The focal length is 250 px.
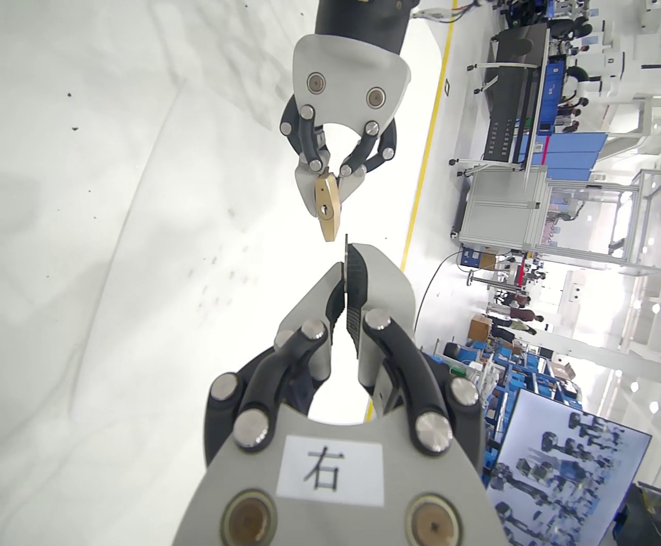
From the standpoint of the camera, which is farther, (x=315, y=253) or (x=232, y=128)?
(x=315, y=253)

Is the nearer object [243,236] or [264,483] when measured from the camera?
[264,483]

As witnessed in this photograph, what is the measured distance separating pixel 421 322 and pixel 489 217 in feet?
4.826

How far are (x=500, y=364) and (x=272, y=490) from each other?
5.810 m

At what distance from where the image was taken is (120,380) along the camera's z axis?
19.8 centimetres

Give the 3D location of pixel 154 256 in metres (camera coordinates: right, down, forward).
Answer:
(-0.157, -0.001, 0.205)

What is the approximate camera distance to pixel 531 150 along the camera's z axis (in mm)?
2288

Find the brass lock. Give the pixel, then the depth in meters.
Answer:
(326, 211), 0.183 meters

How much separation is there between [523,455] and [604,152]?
7041 mm

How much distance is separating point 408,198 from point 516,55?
3.692 m

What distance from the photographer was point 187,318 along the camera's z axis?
233 millimetres

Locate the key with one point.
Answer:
(345, 244)

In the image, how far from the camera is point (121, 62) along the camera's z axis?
16.4 cm

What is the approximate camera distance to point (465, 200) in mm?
3235

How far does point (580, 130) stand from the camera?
5237 millimetres

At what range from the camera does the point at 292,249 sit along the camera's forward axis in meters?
0.316

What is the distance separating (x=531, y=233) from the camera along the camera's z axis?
2.602 m

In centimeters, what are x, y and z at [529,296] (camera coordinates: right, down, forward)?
(453.3, 92.2, 559.3)
